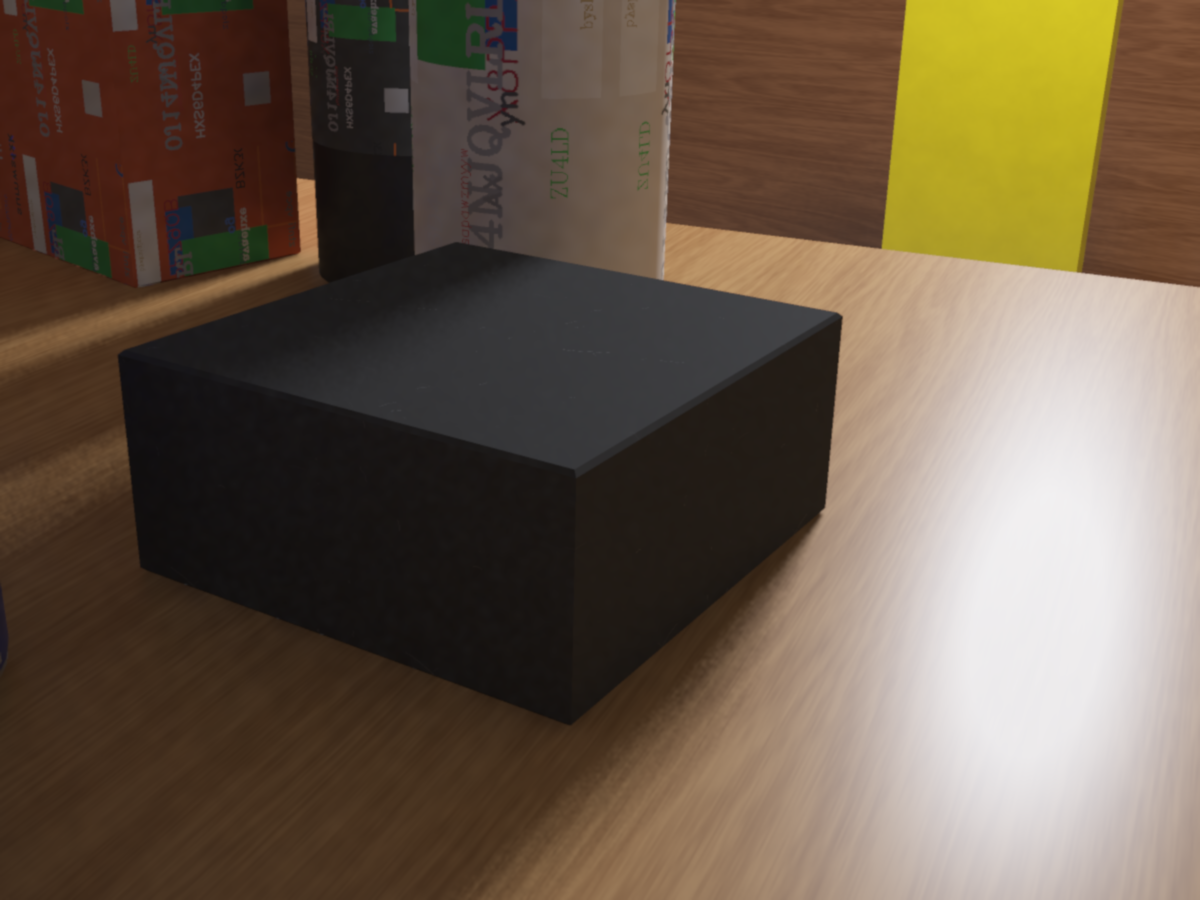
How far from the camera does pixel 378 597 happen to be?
222 millimetres

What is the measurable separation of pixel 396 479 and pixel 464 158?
0.458 feet

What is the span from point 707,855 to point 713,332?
100 mm

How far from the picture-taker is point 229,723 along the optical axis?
8.21 inches

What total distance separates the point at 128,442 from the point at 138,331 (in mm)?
143

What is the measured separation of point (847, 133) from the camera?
3.026 metres

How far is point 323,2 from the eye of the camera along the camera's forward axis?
39.0cm

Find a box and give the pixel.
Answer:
[484,462]

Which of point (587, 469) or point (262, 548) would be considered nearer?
point (587, 469)

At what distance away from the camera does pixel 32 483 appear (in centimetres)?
28.5

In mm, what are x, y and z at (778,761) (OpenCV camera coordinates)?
(25, 44, 203)

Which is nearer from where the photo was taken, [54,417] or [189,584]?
[189,584]

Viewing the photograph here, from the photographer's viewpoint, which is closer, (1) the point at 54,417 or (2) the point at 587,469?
(2) the point at 587,469

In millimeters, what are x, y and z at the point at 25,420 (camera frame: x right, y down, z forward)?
(-126, -6, 316)

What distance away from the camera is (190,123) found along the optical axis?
410 millimetres

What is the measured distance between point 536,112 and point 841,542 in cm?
12.2

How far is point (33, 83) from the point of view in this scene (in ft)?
1.376

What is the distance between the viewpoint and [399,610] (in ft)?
0.722
